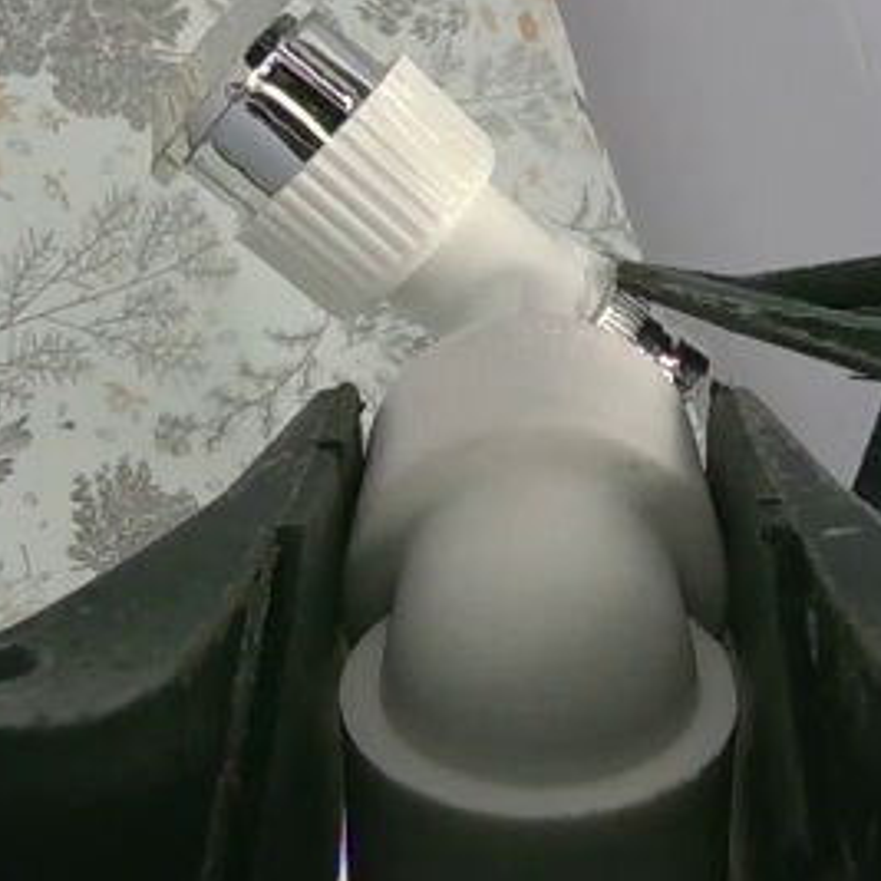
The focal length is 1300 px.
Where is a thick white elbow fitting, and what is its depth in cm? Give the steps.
Position in the image: (539, 684)
Edge pixels: (344, 681), (730, 681)
Size in the image = 730 - 344 = 386 px
Actual size ≈ 3.2 cm
Depth = focal length · actual size / size in the image = 1300 · 3.2 / 386 = 10.8 cm
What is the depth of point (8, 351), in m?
0.447
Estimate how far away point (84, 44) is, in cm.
51.7
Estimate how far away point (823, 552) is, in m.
0.095
